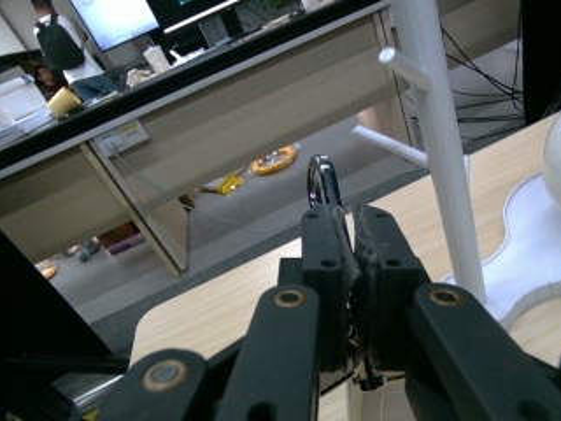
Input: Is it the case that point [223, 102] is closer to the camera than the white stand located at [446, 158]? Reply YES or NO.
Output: NO
